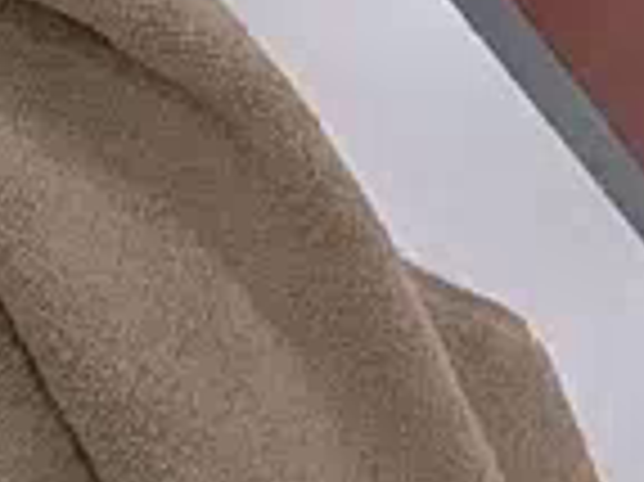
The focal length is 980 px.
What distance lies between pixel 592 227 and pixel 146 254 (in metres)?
0.248

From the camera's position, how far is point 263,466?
26.6 cm

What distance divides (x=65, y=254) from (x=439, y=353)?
120mm

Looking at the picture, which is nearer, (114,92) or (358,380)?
(114,92)

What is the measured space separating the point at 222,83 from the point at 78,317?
2.94 inches

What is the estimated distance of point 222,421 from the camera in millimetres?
260

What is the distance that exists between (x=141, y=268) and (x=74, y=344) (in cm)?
3.1

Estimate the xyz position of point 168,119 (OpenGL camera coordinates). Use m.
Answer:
(-0.043, 0.033, -0.267)

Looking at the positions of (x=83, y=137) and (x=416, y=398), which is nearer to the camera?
(x=83, y=137)

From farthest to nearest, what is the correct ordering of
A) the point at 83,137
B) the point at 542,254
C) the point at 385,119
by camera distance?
the point at 542,254 > the point at 385,119 > the point at 83,137

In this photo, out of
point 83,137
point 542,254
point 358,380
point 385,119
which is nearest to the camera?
point 83,137

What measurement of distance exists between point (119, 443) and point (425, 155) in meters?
0.183

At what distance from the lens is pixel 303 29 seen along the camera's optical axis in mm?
345

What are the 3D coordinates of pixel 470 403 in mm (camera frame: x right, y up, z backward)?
(49, -55, -336)

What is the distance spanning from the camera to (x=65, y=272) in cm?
23.8

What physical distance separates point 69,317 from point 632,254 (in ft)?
1.004

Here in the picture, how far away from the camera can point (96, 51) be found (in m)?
0.259

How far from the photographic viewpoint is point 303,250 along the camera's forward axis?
0.282 meters

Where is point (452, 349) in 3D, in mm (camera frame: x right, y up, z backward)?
(42, -37, -334)

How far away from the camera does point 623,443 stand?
0.412 metres

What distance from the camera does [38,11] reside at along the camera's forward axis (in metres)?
0.253

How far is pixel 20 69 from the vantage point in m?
0.248
